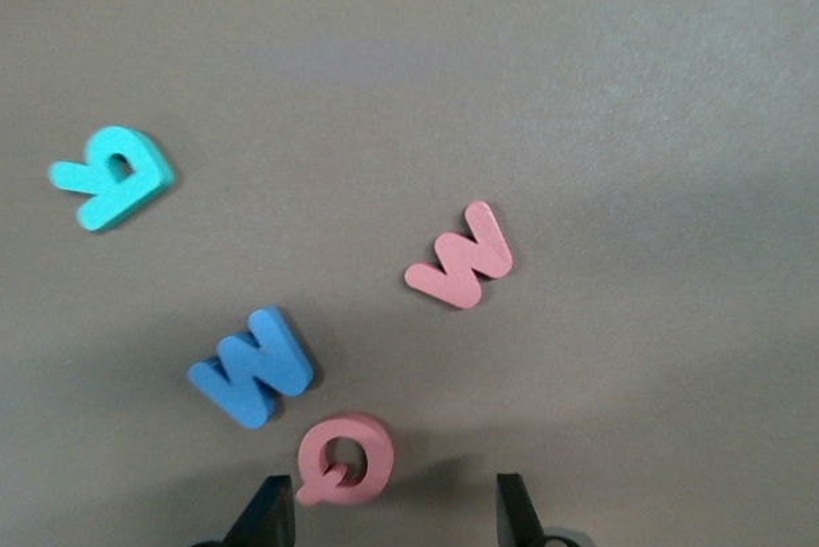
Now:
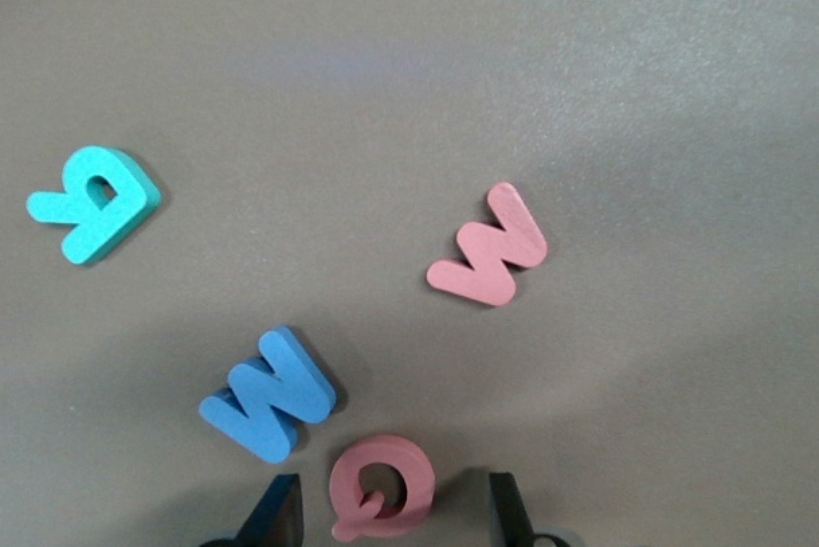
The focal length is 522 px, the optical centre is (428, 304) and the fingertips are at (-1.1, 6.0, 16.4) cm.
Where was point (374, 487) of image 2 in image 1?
[338, 459]
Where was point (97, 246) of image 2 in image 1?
[111, 216]
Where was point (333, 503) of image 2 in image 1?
[300, 470]
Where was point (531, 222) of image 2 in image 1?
[500, 238]
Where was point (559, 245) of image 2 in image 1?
[523, 260]
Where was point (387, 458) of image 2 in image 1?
[352, 434]
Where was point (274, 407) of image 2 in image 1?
[256, 378]
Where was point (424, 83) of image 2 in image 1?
[421, 106]
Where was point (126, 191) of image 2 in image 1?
[143, 170]
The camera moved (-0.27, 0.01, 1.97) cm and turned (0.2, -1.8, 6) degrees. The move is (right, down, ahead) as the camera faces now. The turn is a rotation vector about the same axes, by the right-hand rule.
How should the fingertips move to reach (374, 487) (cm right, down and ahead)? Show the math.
Same point in image 1: (338, 459)
Lens distortion: small
Without the rotation = (338, 459) rotated by (-0.2, 1.8, -6) degrees = (371, 468)
Disparity in y = 468 − 487 = -19 px
Pixels from centre = 468 − 304 = 164 px
Depth = (focal length × move down − pixels from centre × move ahead) ÷ disparity = (522 × 0.01 − 164 × 1.97) ÷ (-19) = (5.22 − 323.08) ÷ (-19) = -317.86 ÷ (-19) = 16.7 cm
Right of the camera = (x − centre x) × depth ÷ focal length = (374 − 428) × 16.7 ÷ 522 = -1.7 cm
Down from the camera = (y − centre y) × depth ÷ focal length = (487 − 304) × 16.7 ÷ 522 = 5.9 cm
Offset = (right, down, depth) − fingertips = (-1.7, 5.9, 16.7) − (-1.1, 6.0, 16.4) = (-0.6, -0.1, 0.3) cm
Between the fingers? yes
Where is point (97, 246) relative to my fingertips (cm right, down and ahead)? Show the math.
Same point in image 1: (111, 216)
Lens distortion: small
Without the rotation = (111, 216) rotated by (-0.2, 1.8, -6) degrees = (126, 252)
Disparity in x = 126 − 97 = 29 px
Pixels from centre = 126 − 428 = -302 px
Depth = (focal length × move right − pixels from centre × move ahead) ÷ disparity = (522 × (-0.27) − (-302) × 1.97) ÷ 29 = (-140.94 − (-594.94)) ÷ 29 = 454 ÷ 29 = 15.7 cm
Right of the camera ≈ -10.1 cm
Down from the camera ≈ -1.8 cm
Offset = (right, down, depth) − fingertips = (-10.1, -1.8, 15.7) − (-1.1, 6.0, 16.4) = (-9.0, -7.8, -0.7) cm
Between the fingers? no
